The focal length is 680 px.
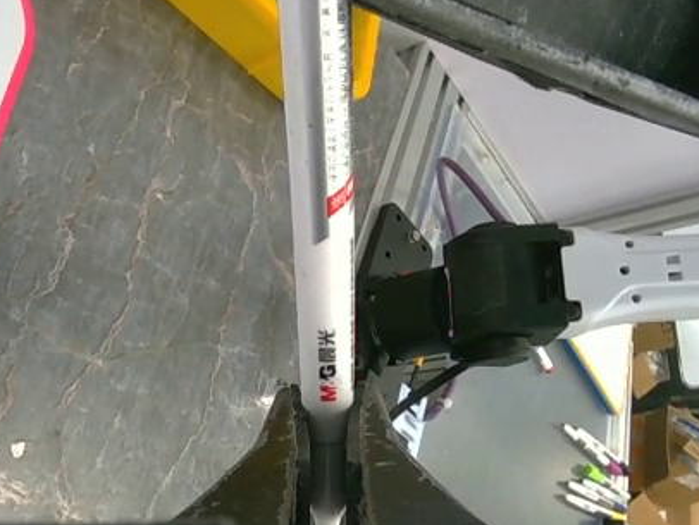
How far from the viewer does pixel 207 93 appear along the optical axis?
43.2cm

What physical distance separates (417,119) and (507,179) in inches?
7.01

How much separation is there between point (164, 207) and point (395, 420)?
242mm

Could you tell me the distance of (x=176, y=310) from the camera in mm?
375

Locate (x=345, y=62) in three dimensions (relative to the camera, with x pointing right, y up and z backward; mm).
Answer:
(-1, 28, -99)

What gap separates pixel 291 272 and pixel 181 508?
0.172 m

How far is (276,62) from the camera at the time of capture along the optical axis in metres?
0.446

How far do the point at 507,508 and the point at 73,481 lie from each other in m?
0.432

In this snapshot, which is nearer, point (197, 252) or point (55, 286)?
point (55, 286)

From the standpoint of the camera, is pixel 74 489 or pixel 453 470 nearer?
pixel 74 489

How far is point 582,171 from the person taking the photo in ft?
2.493

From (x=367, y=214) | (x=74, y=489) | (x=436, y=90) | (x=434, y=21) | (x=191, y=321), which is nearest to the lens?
(x=434, y=21)

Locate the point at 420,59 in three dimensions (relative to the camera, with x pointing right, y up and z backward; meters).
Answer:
(0.069, 0.196, -0.671)

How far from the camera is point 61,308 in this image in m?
0.322

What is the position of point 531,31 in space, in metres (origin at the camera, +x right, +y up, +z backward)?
(0.026, 0.033, -0.100)

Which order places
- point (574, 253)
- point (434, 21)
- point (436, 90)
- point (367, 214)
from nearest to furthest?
point (434, 21) < point (574, 253) < point (367, 214) < point (436, 90)

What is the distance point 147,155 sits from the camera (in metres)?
0.384

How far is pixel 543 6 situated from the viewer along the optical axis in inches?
3.92

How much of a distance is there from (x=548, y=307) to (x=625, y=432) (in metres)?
0.595

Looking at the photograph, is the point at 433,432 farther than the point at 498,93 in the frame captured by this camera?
No

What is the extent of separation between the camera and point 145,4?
40.8 cm

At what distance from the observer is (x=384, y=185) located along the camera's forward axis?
0.571 meters

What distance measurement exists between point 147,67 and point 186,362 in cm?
17.2
